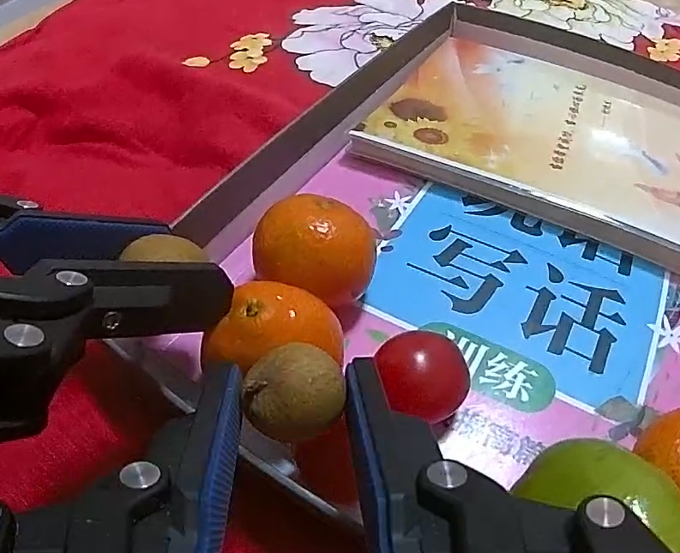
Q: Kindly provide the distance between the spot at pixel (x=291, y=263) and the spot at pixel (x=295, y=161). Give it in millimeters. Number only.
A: 73
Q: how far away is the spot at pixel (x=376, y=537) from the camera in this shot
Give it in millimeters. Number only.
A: 74
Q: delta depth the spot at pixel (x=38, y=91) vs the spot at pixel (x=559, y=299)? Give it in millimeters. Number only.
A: 113
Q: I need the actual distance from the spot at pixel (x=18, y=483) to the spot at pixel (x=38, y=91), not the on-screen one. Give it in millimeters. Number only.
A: 267
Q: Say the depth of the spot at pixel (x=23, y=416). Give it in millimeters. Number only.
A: 74
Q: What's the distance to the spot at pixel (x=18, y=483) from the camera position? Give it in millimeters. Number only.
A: 139
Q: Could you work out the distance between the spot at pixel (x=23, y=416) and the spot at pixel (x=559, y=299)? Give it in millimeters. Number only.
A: 172
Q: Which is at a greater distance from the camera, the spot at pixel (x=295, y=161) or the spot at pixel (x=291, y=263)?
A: spot at pixel (x=295, y=161)
